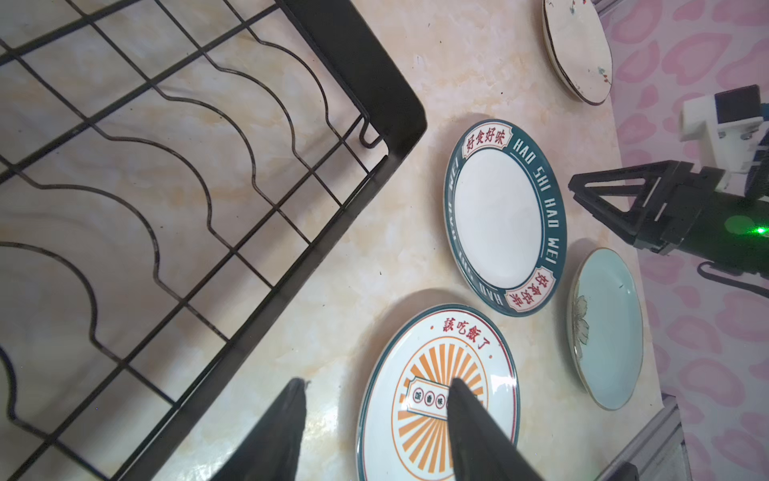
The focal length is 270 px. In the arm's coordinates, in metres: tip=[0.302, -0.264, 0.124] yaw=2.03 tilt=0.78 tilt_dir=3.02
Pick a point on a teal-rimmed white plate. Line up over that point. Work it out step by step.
Teal-rimmed white plate: pixel (503, 203)
Where the gripper would land: (295, 341)
Gap right in the image ≈ 0.239 m
Gap up in the image ≈ 0.129 m
Image right, in the arm's axes = (cos(yaw), sin(yaw)) = (cos(2.03), sin(2.03)) = (-0.443, 0.896)
Image up, in the arm's axes = (-sin(yaw), cos(yaw)) = (-0.896, -0.443)
Move = gap right * image right + gap up * image up = 0.239 * (-0.443, 0.896) + 0.129 * (-0.896, -0.443) = (-0.221, 0.157) m
New position = tip + move = (0.302, -0.264) + (-0.221, 0.157) = (0.081, -0.107) m
Length of the move = sqrt((-0.221)^2 + 0.157^2) = 0.271 m
Lined up before the move (within 0.02 m)? 0.271 >= 0.02, so no
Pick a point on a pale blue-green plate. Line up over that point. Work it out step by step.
Pale blue-green plate: pixel (604, 321)
Where the gripper would land: (295, 341)
Gap right in the image ≈ 0.438 m
Gap up in the image ≈ -0.010 m (as if seen from straight overhead; perspective puts the point's pixel above the landing spot)
Image right, in the arm's axes = (cos(yaw), sin(yaw)) = (cos(2.03), sin(2.03)) = (-0.443, 0.896)
Image up, in the arm's axes = (-sin(yaw), cos(yaw)) = (-0.896, -0.443)
Move = gap right * image right + gap up * image up = 0.438 * (-0.443, 0.896) + (-0.010) * (-0.896, -0.443) = (-0.185, 0.397) m
New position = tip + move = (0.302, -0.264) + (-0.185, 0.397) = (0.117, 0.133) m
Length of the move = sqrt((-0.185)^2 + 0.397^2) = 0.438 m
Lined up before the move (within 0.02 m)? 0.438 >= 0.02, so no
